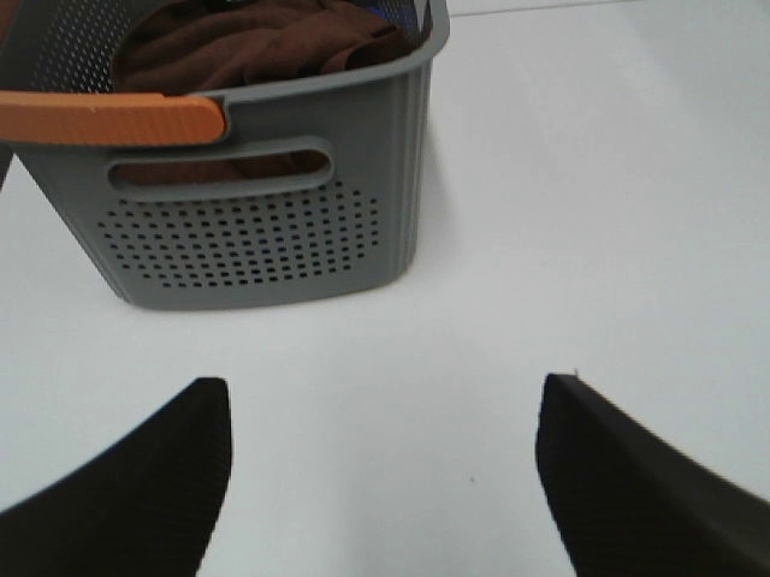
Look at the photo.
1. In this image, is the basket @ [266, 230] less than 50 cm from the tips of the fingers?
yes
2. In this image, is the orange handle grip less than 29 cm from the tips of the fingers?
yes
